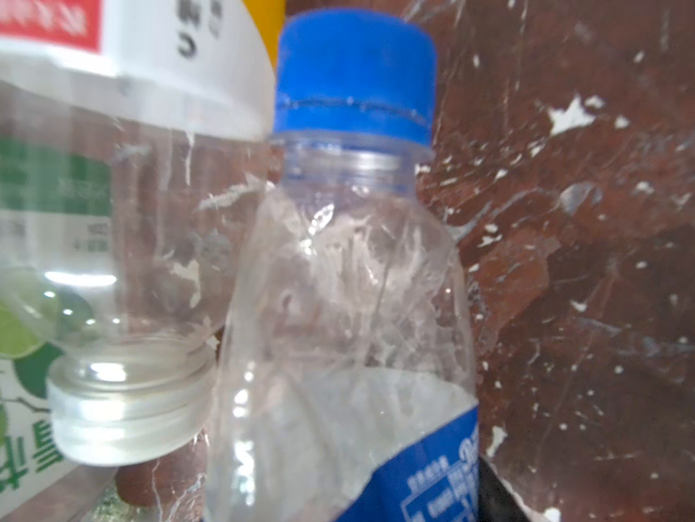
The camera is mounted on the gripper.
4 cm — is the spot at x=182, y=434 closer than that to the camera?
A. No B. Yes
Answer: A. No
